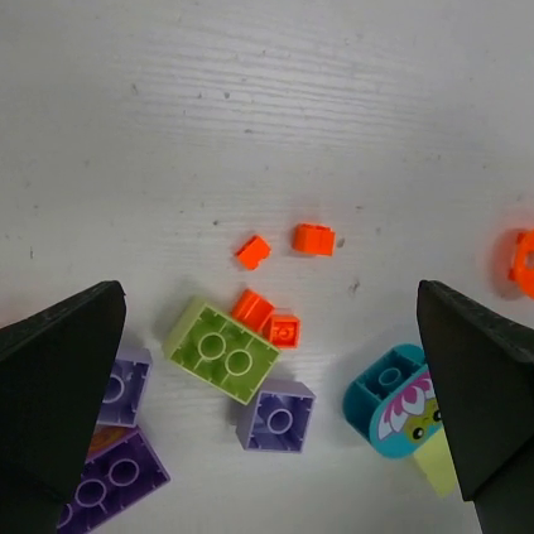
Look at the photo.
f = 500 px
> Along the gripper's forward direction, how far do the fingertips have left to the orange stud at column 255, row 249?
7.2 centimetres.
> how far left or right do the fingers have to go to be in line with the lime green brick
3.1 centimetres to the left.
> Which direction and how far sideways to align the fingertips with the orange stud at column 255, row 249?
0.9 centimetres to the left.
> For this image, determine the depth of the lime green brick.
23.7 centimetres.
